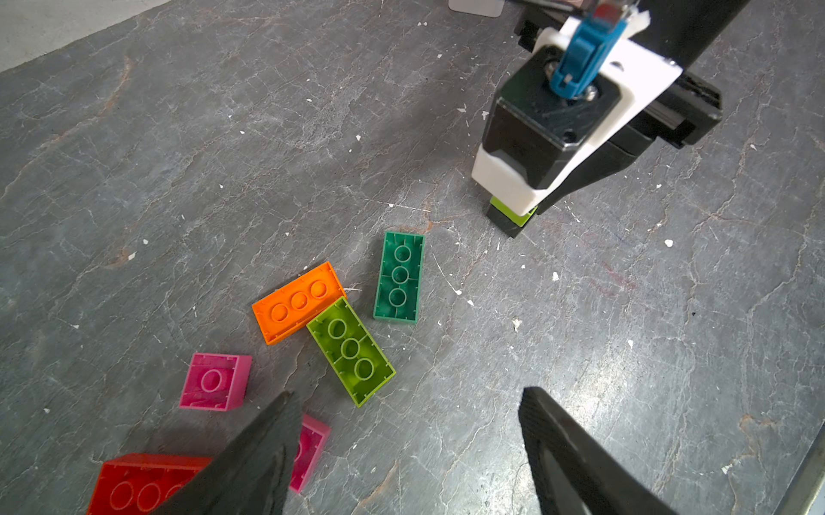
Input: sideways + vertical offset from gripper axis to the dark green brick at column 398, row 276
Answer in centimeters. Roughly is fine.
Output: 1 centimeter to the left and 3 centimeters down
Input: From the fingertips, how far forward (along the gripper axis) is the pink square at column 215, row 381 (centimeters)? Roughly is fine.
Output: 8 centimeters
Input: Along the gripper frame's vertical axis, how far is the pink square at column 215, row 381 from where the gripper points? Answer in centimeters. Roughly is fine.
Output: 8 centimeters down
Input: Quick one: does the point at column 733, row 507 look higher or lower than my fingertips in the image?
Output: lower
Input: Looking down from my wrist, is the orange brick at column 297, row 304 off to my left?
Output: yes
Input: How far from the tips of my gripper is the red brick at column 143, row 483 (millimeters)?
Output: 199 millimeters
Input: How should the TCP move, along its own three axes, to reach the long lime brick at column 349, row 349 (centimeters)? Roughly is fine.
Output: 4 centimeters to the left, 7 centimeters down, 9 centimeters forward
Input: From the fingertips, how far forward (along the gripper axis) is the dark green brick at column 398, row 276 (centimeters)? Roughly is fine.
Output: 13 centimeters
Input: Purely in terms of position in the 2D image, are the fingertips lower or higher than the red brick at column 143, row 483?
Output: higher
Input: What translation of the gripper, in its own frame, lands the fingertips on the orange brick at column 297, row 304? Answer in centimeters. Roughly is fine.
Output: 9 centimeters to the left, 5 centimeters down, 12 centimeters forward
